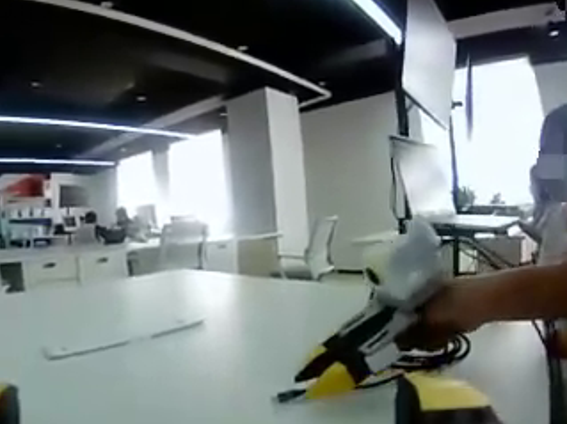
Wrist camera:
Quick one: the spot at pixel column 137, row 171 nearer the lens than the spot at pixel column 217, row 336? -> No.
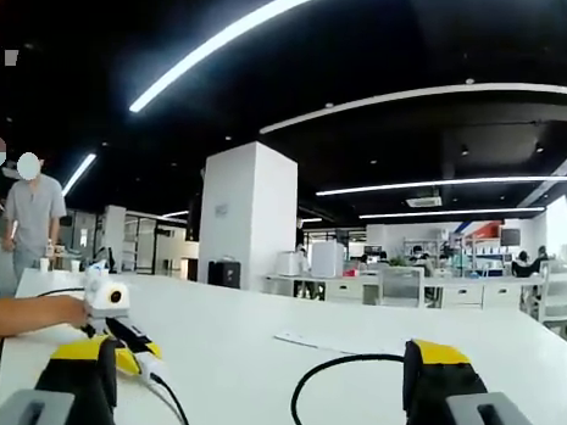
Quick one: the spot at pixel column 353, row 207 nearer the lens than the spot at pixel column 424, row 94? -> No.
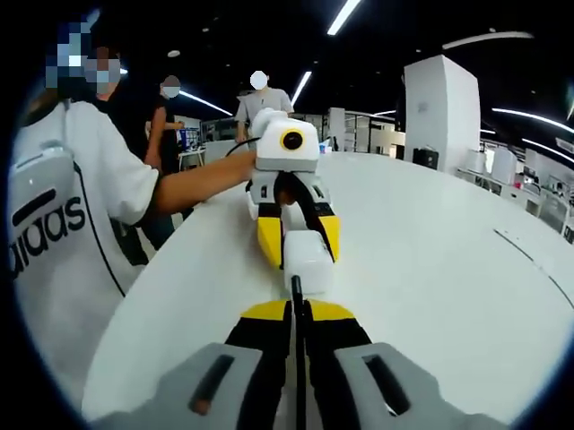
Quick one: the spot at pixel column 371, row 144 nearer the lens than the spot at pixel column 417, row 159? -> No.
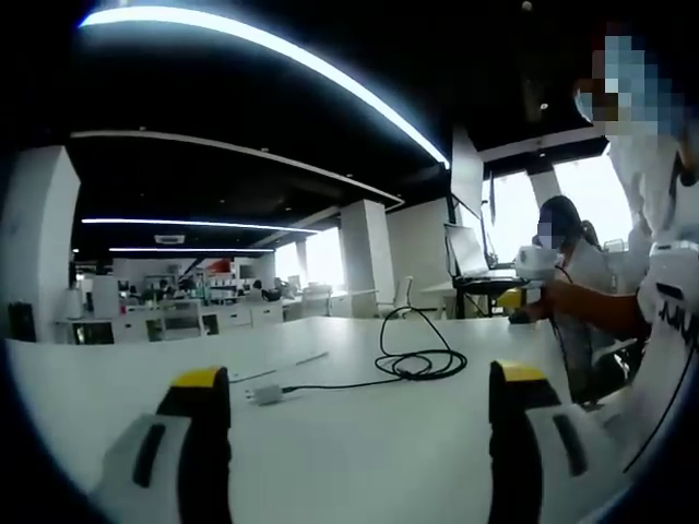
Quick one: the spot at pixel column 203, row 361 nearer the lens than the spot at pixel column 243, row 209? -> Yes.
